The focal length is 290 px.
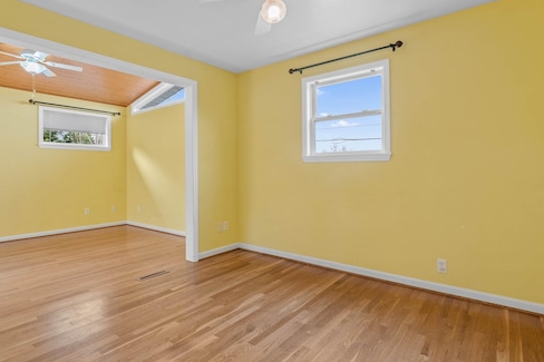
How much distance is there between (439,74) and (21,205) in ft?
21.2

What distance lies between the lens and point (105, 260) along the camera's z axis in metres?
3.72

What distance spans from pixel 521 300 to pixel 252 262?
8.74ft

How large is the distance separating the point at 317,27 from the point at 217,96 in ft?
5.60

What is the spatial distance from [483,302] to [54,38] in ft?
14.9

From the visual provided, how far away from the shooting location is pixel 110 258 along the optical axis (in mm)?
3783

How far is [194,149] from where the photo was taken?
3.82 metres

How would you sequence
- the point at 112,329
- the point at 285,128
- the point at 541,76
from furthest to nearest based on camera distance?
the point at 285,128 > the point at 541,76 > the point at 112,329

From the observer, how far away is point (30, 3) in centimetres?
243

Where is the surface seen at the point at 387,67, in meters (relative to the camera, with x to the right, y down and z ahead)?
(1.19, -1.18, 3.17)

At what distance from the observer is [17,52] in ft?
12.1

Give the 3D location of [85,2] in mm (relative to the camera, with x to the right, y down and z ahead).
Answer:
(-1627, -1535, 2476)

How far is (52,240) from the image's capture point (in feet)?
15.7

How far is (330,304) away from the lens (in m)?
2.56

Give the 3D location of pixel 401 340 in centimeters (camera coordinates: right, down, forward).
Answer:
(91, 113, 202)

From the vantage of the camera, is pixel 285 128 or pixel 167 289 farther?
pixel 285 128

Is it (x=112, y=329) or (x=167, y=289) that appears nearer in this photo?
(x=112, y=329)

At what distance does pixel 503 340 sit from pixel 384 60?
8.78ft

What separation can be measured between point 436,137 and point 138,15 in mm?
3063

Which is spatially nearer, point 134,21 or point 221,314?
point 221,314

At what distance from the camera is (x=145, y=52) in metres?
3.26

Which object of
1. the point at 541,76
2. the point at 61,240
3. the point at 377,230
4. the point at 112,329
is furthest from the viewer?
the point at 61,240

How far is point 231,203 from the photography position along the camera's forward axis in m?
4.36
